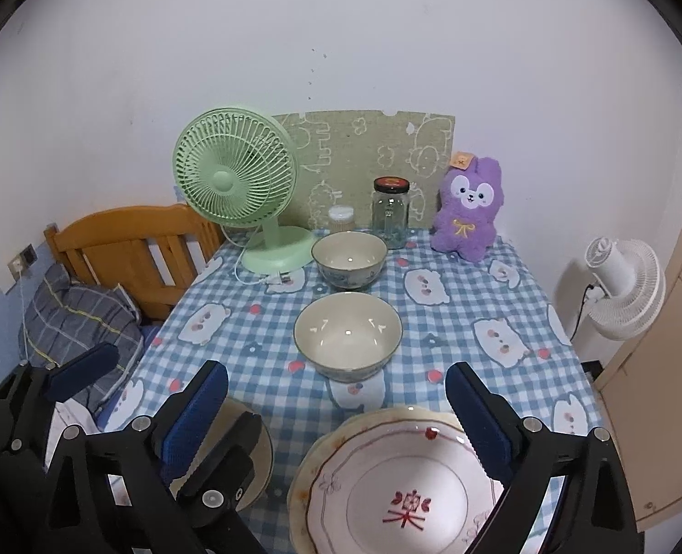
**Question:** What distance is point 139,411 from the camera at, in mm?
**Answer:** approx. 286 mm

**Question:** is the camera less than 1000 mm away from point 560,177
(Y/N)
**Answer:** Y

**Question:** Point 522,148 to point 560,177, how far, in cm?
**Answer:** approx. 14.0 cm

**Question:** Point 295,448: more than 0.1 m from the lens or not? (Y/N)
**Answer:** Y

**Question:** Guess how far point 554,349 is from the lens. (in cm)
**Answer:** approx. 34.0 cm

